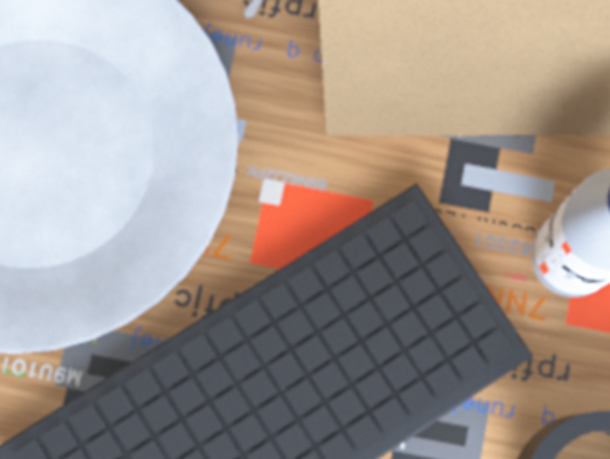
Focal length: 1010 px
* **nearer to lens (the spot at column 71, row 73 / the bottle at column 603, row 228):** The bottle at column 603, row 228.
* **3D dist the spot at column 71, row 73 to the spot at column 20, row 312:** 15.6cm.
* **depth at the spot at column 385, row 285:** 61.3cm.
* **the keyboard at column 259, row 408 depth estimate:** 60.3cm.
